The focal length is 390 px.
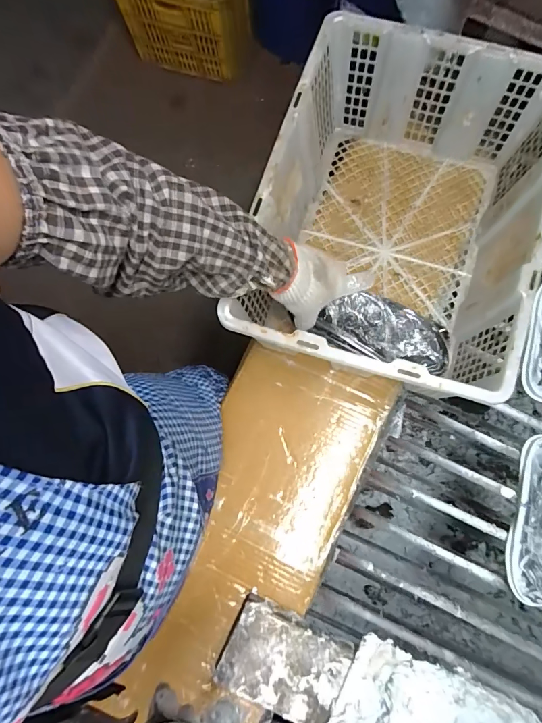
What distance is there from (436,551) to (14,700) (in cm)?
55.0

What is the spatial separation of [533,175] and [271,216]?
34.8cm

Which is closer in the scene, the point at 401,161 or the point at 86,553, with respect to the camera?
the point at 86,553

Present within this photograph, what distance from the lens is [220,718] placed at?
0.366 metres

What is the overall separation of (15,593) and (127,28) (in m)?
2.045

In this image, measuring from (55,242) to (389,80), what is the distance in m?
0.595

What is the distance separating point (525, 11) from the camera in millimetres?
524

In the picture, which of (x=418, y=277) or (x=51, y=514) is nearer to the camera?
(x=51, y=514)

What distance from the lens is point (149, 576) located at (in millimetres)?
317

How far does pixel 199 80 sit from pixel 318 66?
1.493m

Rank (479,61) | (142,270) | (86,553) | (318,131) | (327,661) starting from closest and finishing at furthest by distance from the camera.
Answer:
(86,553)
(142,270)
(327,661)
(479,61)
(318,131)

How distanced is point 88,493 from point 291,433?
0.378 metres

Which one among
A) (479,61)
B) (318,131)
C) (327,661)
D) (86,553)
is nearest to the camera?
(86,553)

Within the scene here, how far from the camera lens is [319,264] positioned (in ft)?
1.634

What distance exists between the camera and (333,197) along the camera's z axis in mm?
681

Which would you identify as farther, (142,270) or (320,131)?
(320,131)

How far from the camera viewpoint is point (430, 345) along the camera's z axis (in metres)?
0.565

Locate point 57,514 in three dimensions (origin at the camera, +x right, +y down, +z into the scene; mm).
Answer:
(-111, 82, 212)

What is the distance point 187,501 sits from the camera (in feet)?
1.218

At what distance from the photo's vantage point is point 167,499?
1.111ft

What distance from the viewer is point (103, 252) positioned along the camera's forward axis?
1.016 ft

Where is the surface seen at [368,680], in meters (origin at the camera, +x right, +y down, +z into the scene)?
(0.128, 0.414, 0.471)

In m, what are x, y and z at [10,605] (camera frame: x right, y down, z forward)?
(-0.130, 0.124, 0.201)
